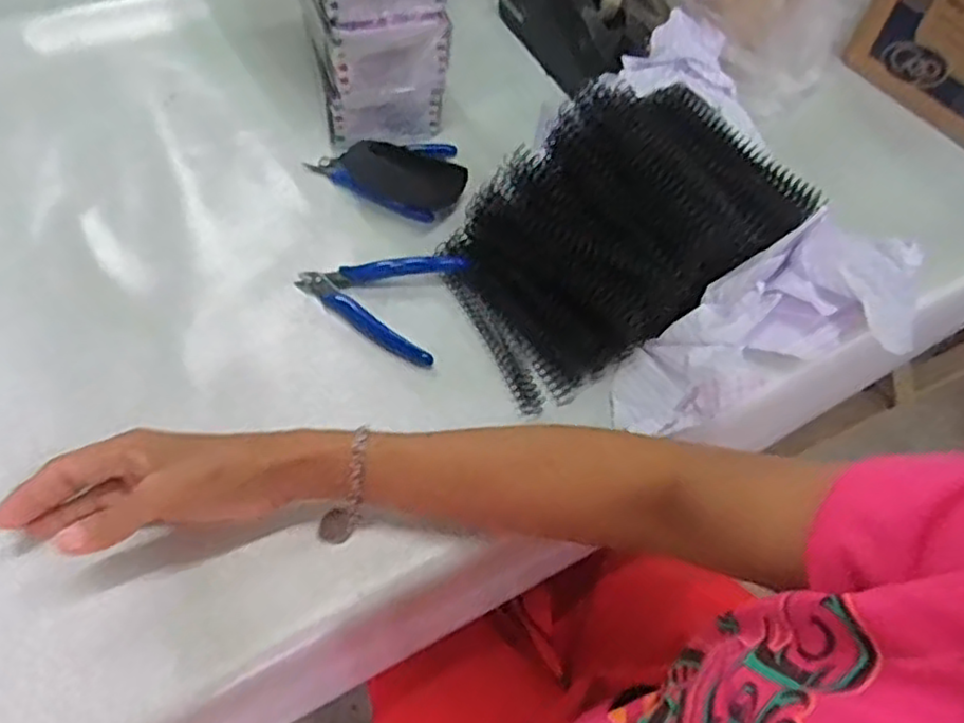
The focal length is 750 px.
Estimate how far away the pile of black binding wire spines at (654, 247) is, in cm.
57.4
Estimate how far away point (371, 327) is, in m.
0.55
